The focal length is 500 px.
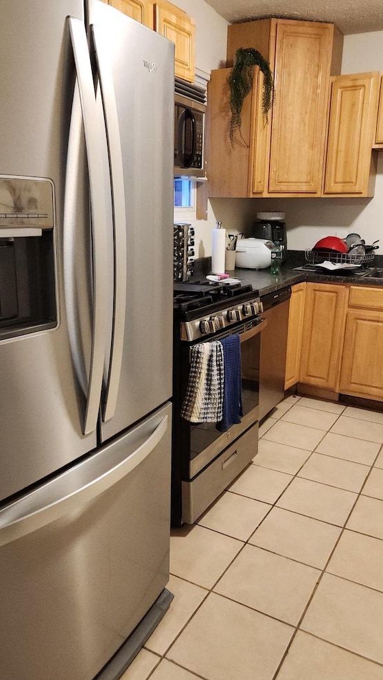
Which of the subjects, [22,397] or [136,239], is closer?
[22,397]

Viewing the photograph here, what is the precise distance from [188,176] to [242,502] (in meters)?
1.68

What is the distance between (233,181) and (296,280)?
2.59 feet

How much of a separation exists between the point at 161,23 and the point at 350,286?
6.60 feet

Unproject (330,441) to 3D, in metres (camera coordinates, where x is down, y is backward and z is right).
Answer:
(0.61, -3.03, 0.85)

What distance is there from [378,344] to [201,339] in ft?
5.71

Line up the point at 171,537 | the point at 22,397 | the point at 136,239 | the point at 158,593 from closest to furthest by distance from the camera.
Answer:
the point at 22,397 < the point at 136,239 < the point at 158,593 < the point at 171,537

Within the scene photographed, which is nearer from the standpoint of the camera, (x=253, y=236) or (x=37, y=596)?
(x=37, y=596)

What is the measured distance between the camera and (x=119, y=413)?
1.38 metres

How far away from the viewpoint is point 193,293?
221cm

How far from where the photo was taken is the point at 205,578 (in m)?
1.92

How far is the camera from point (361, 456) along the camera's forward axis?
112 inches

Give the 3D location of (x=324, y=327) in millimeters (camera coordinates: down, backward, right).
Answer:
(-85, -3488, 931)

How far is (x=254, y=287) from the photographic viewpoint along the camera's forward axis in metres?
2.72

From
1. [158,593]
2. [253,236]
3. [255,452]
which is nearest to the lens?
[158,593]

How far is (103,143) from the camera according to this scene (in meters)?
1.14

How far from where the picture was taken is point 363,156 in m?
3.35

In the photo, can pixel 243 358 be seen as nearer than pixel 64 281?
No

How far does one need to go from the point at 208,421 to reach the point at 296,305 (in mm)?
1623

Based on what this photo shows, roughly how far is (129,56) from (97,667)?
1.62 metres

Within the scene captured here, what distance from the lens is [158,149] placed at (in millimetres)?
1380

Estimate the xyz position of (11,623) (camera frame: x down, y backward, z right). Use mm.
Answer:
(614, -1095, -390)

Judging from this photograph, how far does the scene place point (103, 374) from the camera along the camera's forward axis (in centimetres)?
127
